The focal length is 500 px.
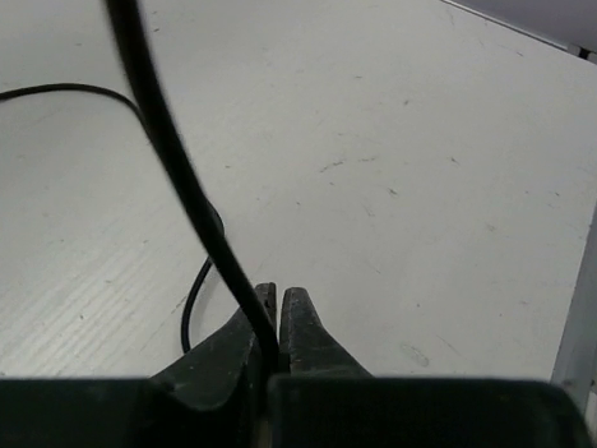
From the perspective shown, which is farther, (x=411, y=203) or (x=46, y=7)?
(x=46, y=7)

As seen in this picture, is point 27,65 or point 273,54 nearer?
point 27,65

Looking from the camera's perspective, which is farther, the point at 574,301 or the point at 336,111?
the point at 336,111

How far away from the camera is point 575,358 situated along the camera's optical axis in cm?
22.8

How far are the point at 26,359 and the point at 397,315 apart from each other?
15.6 centimetres

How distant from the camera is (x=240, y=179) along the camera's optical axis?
268 mm

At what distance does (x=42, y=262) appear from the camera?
0.724ft

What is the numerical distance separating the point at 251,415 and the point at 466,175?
0.790 feet

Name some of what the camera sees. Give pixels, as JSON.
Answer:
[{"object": "cable", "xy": [162, 143]}]

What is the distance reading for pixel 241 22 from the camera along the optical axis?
0.36m

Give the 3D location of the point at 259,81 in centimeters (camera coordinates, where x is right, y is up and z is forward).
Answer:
(-2.5, 9.1, 32.2)

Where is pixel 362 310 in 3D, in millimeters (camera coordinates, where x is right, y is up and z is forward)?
(29, -39, 227)

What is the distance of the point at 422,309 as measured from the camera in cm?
23.2

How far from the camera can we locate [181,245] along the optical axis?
0.24 m

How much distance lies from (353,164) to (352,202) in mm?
29

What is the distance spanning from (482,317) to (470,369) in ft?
0.10

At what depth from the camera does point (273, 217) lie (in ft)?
0.83

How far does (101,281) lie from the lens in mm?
219
